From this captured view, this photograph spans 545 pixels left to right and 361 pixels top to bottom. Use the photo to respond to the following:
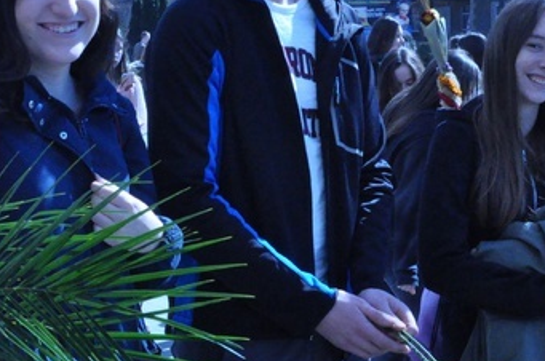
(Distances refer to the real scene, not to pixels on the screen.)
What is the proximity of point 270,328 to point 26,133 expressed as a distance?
0.77m

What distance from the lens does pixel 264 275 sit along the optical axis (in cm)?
248

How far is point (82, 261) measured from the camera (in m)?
1.43

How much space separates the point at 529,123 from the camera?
3130 mm

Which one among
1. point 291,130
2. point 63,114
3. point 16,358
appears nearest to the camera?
point 16,358

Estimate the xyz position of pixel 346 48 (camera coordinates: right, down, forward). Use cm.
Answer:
(18, -33, 284)

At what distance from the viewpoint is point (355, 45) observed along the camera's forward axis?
2891 millimetres

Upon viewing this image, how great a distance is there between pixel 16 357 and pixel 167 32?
1.40 metres

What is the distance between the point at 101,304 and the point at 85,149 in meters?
0.90

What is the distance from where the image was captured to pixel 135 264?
1410 mm

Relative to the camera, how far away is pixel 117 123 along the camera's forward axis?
2443 millimetres

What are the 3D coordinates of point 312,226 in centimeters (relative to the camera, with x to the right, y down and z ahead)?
(10, 11, 272)

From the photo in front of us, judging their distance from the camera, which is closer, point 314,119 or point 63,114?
point 63,114

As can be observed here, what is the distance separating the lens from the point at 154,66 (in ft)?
8.76

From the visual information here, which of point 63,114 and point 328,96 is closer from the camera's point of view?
point 63,114

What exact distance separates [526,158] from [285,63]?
79cm

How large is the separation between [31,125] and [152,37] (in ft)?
1.83

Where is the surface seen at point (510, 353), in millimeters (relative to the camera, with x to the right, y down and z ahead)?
(603, 442, 2898)

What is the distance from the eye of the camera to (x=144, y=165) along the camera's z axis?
2.47m

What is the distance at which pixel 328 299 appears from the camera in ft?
8.29

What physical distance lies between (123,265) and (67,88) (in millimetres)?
1056

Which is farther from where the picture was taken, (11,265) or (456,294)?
(456,294)

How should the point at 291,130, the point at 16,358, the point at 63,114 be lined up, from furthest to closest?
the point at 291,130 > the point at 63,114 > the point at 16,358
